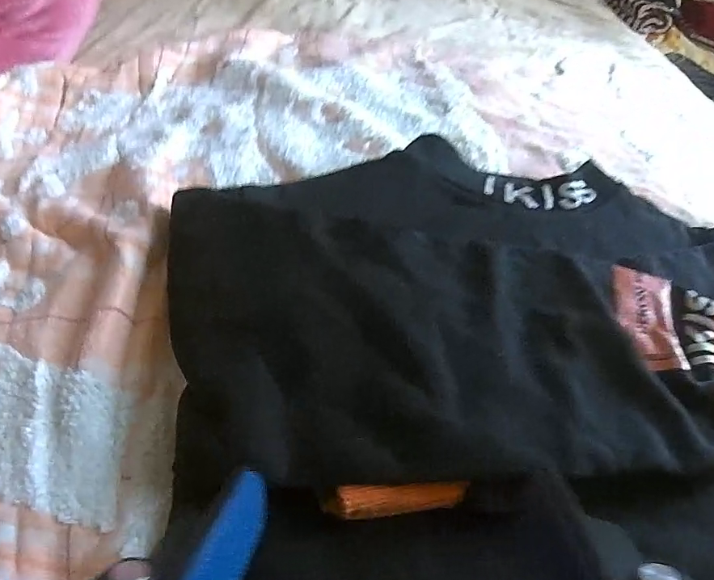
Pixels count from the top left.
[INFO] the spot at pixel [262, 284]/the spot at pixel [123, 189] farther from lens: The spot at pixel [123, 189]
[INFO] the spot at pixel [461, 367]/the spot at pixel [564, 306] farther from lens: The spot at pixel [564, 306]
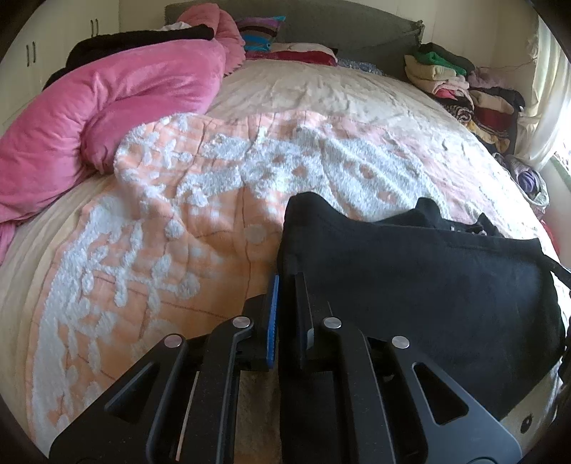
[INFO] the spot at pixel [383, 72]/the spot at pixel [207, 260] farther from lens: The spot at pixel [383, 72]
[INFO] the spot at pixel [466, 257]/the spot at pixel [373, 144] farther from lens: The spot at pixel [373, 144]
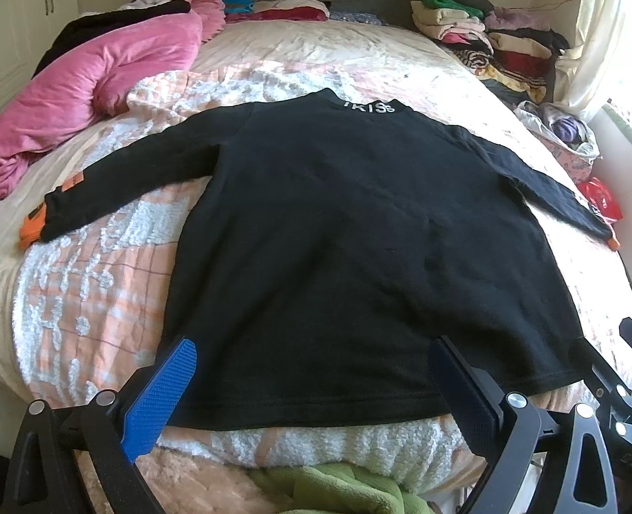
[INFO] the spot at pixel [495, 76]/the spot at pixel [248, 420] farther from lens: The spot at pixel [495, 76]
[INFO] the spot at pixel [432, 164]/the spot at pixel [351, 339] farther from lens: The spot at pixel [432, 164]
